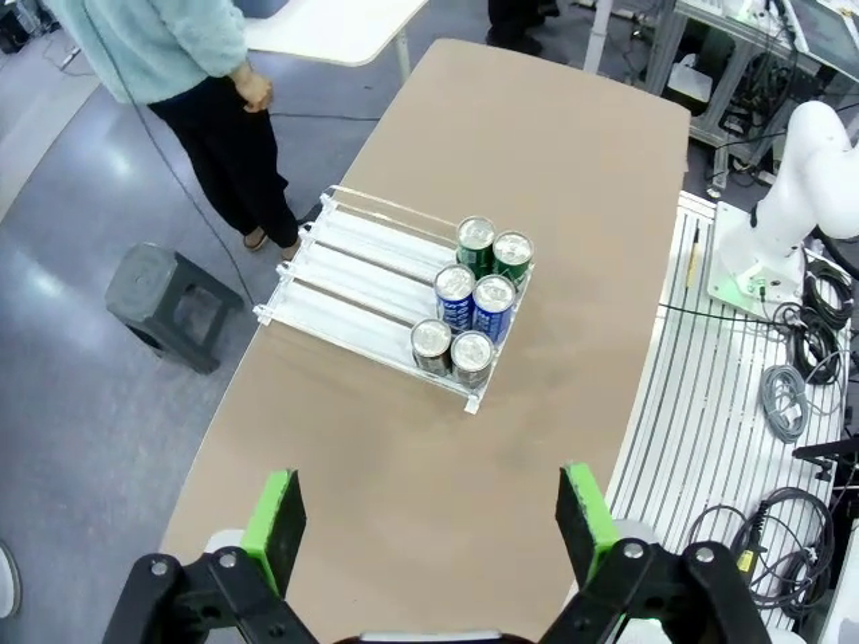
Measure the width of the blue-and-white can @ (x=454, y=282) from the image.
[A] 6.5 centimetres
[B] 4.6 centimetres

B

